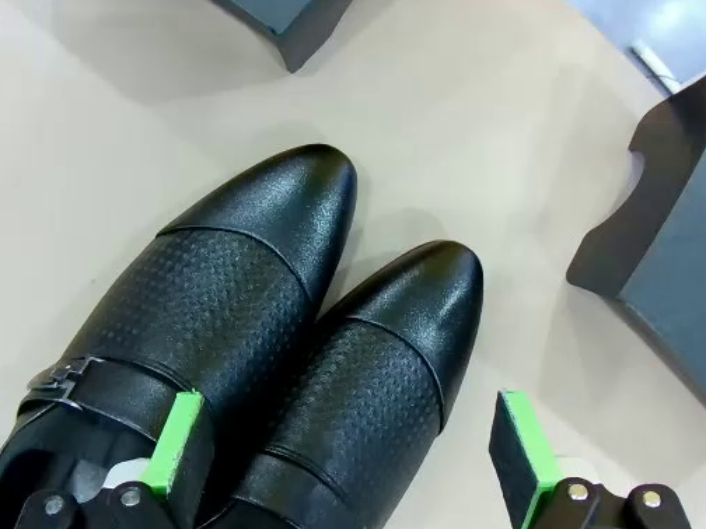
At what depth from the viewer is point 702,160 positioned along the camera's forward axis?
22.9 centimetres

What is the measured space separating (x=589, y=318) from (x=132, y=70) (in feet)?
1.020

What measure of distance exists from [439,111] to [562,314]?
0.142m

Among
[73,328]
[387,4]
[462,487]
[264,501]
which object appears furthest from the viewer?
[387,4]

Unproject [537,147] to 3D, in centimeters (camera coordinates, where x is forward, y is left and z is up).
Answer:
(30.2, -11.7, 7.4)

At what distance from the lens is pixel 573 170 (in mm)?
305

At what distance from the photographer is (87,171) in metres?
0.246

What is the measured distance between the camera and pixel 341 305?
229 millimetres

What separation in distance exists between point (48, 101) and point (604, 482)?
1.354 feet

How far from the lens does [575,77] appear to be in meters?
0.319

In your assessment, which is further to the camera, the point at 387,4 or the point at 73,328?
the point at 387,4

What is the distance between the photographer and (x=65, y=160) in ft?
0.799

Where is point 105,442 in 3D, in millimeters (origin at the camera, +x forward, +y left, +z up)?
(149, 82, -60)

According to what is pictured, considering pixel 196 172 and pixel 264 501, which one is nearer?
pixel 264 501

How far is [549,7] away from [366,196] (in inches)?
8.44

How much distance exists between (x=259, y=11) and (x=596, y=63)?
0.826 ft

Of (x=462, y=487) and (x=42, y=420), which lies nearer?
(x=42, y=420)

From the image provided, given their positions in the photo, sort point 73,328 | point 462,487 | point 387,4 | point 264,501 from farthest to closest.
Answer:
1. point 387,4
2. point 462,487
3. point 73,328
4. point 264,501

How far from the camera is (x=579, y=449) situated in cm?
27.8

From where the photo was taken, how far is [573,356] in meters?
0.285

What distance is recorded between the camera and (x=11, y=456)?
14.5 centimetres

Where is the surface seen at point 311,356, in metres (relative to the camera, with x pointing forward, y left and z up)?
(0.207, 0.017, -0.038)

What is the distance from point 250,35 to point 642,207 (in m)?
0.250
